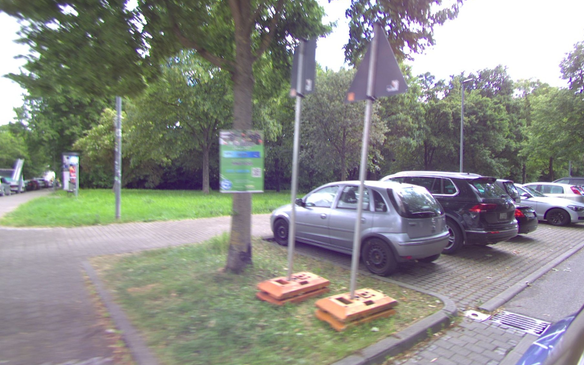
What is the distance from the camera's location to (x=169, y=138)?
872 inches

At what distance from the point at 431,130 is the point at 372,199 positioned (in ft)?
93.4

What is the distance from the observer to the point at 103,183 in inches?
1534

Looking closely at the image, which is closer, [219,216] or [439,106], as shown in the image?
[219,216]

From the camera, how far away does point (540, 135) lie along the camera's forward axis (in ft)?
81.7

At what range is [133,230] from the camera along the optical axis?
7.45 metres

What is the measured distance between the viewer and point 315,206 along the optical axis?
20.5 ft

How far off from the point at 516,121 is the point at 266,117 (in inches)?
1176

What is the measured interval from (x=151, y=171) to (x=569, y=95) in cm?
3320

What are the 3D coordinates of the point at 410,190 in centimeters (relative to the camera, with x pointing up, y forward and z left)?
(-12, 518, -190)

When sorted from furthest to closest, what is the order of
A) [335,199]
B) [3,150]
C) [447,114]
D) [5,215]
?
1. [3,150]
2. [447,114]
3. [5,215]
4. [335,199]

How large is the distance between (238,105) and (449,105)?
32.3 meters

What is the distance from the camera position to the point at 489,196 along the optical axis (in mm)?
6272

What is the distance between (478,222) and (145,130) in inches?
870

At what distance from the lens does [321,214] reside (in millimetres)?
6045

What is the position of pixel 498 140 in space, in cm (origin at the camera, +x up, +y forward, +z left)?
(398, 3248, -2060)

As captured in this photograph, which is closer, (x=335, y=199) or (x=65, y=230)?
(x=335, y=199)

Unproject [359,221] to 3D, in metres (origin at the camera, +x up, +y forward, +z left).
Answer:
(-0.63, 5.38, -1.12)

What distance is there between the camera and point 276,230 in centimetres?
711

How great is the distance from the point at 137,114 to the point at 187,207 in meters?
13.8

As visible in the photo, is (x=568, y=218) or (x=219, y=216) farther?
(x=568, y=218)

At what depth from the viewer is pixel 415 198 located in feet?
18.2

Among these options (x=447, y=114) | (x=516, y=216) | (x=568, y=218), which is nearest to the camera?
(x=516, y=216)
